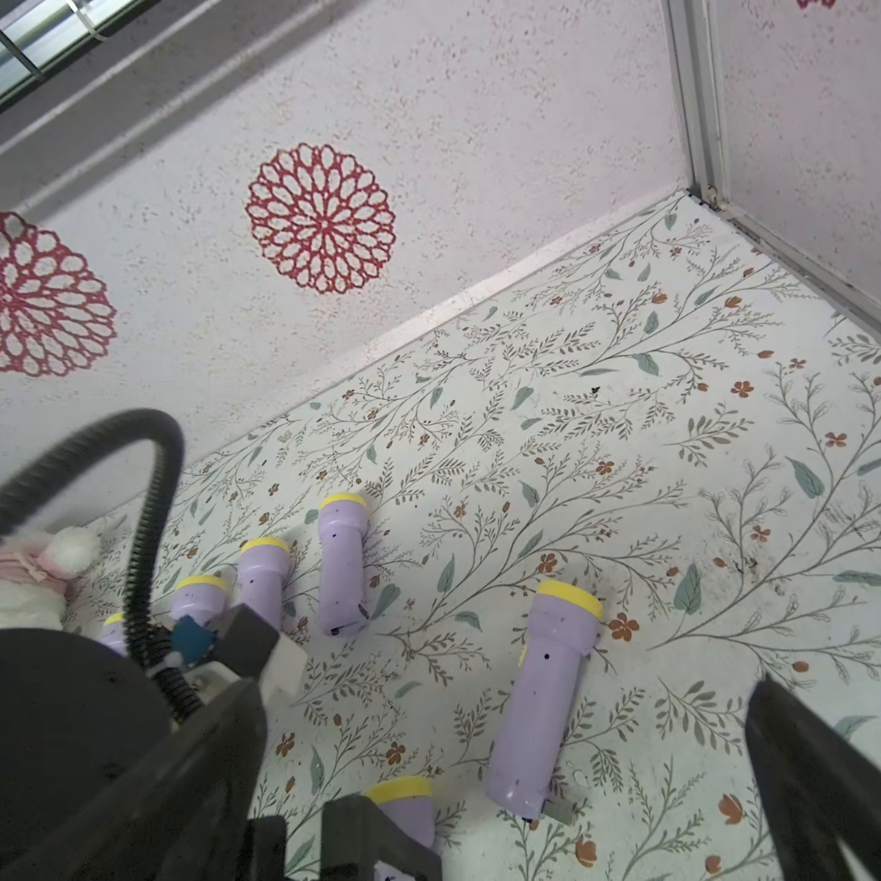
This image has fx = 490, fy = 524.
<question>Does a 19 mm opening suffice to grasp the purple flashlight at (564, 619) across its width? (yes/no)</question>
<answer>No.</answer>
